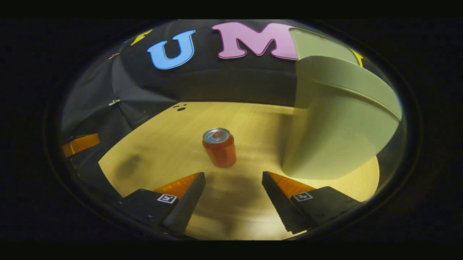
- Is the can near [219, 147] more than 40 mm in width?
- yes
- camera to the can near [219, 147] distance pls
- Looks like 218 mm.
